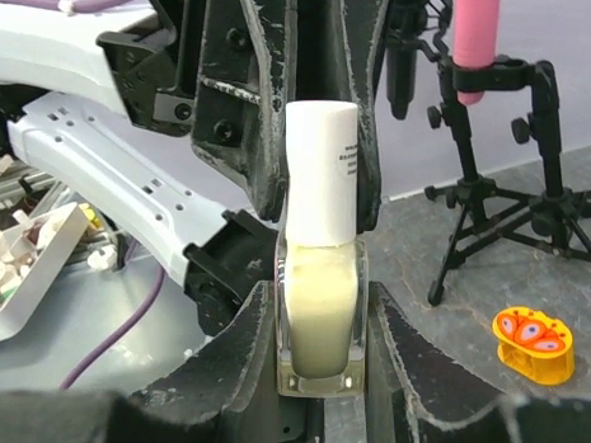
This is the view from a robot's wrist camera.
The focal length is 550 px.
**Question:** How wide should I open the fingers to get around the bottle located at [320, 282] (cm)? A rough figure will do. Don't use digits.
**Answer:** Two centimetres

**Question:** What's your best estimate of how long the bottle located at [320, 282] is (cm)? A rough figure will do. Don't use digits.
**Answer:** Seven centimetres

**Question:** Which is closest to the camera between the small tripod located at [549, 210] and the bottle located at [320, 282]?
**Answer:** The bottle

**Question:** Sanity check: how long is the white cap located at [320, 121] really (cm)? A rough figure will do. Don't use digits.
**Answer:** Three centimetres

